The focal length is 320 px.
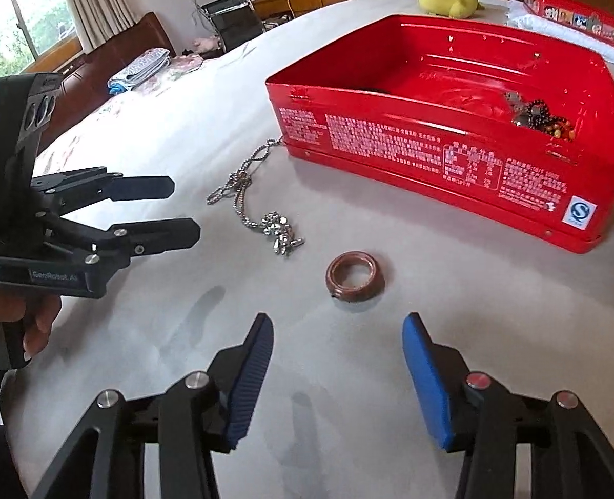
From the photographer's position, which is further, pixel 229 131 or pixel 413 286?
pixel 229 131

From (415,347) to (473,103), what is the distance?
254 millimetres

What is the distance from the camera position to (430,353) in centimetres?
8.8

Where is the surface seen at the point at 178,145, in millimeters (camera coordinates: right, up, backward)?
(-150, 117, -327)

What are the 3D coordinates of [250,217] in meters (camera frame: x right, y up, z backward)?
(-0.040, 0.022, -0.217)

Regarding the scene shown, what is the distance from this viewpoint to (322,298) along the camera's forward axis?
0.16 metres

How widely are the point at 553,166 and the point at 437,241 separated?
3.04 inches

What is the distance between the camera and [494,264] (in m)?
0.15

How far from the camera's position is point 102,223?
27.6 cm

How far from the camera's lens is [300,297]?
6.59 inches

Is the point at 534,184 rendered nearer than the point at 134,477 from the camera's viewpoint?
No

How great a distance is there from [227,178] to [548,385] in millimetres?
262

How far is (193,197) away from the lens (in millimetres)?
251

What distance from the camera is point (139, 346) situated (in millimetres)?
174

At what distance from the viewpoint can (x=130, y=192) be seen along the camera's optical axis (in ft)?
0.70

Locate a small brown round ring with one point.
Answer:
(355, 279)

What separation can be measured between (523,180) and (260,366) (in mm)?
149

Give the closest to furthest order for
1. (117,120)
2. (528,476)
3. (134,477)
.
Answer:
(134,477) < (528,476) < (117,120)
